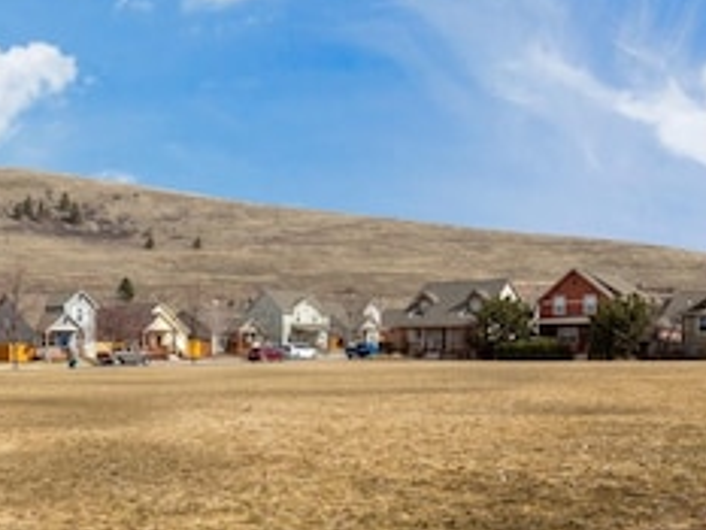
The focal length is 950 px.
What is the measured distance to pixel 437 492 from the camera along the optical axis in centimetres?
1281

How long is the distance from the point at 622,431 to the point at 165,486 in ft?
35.5

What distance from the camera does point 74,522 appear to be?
1090 cm

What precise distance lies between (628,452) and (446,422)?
6383mm

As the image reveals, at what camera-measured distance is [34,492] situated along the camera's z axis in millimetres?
12855

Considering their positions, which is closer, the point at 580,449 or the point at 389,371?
the point at 580,449

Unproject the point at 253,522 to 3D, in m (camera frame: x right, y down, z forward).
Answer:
(-1.19, 3.02, 10.87)

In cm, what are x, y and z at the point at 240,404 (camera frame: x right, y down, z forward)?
(-357, 441, 2922)

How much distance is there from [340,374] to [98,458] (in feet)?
125

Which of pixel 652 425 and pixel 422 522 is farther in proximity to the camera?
pixel 652 425

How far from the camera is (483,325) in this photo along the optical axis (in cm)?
7981

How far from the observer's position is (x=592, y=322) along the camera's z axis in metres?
78.6

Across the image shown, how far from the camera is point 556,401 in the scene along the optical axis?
2955 cm

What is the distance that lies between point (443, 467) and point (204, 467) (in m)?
3.81

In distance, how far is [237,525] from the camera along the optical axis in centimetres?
1072

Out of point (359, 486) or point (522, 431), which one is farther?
point (522, 431)

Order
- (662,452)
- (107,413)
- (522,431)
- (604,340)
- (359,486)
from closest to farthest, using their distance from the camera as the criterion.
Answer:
(359,486) → (662,452) → (522,431) → (107,413) → (604,340)

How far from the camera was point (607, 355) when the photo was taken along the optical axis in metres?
77.3

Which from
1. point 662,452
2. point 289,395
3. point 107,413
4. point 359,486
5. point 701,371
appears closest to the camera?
point 359,486

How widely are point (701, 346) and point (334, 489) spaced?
7224 cm

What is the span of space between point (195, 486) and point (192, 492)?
49cm

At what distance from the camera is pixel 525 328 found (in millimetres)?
78653

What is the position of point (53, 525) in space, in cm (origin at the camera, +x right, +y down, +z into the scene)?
(-352, 307, 1072)
